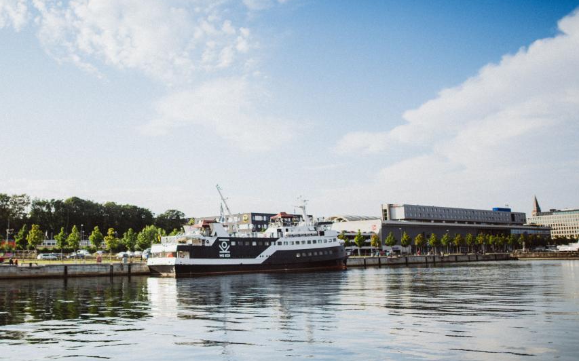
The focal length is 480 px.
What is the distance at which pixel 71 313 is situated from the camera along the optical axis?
2500cm

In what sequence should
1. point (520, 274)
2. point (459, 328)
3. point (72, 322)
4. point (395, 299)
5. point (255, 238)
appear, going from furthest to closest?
1. point (255, 238)
2. point (520, 274)
3. point (395, 299)
4. point (72, 322)
5. point (459, 328)

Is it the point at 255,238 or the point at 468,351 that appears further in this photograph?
the point at 255,238

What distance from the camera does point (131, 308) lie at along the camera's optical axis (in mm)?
27913

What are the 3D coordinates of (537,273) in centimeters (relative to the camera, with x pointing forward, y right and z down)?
(6023, 3064, 1162)

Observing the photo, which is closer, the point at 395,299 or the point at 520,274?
the point at 395,299

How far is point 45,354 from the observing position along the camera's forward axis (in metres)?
14.3

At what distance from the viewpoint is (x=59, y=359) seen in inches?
533

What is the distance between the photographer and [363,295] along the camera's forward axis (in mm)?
33807

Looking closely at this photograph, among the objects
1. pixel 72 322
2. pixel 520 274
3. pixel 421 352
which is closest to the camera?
pixel 421 352

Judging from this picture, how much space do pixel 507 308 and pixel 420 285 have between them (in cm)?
1944

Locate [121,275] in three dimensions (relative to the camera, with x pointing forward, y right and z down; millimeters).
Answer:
(69864, -24927, 14173)

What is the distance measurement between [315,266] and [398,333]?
61236 millimetres

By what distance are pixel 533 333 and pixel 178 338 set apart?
12465 millimetres

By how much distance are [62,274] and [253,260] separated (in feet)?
87.9

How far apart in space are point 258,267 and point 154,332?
180 feet

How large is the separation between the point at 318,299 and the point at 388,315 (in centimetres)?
927

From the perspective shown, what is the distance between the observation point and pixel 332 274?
225 ft

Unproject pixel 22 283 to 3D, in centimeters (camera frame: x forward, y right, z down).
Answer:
(5202, -2963, 1154)

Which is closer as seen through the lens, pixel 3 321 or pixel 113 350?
pixel 113 350

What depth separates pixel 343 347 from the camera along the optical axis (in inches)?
580

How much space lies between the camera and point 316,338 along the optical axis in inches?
647

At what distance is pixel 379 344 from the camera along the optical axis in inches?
596
